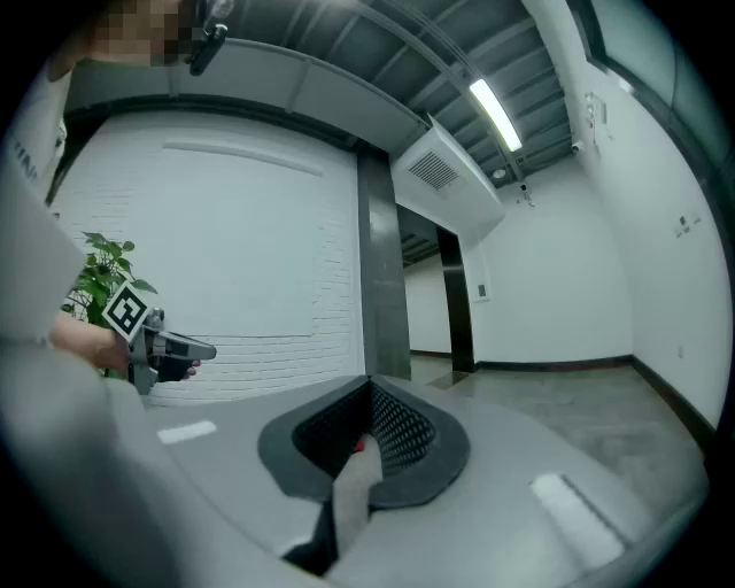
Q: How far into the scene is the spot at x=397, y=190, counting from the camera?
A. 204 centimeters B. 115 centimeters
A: A. 204 centimeters
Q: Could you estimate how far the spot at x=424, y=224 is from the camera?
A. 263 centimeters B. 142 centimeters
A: A. 263 centimeters
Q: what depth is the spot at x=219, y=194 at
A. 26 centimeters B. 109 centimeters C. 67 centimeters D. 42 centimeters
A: B. 109 centimeters
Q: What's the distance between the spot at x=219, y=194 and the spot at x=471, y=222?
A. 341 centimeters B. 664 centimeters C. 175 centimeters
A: A. 341 centimeters
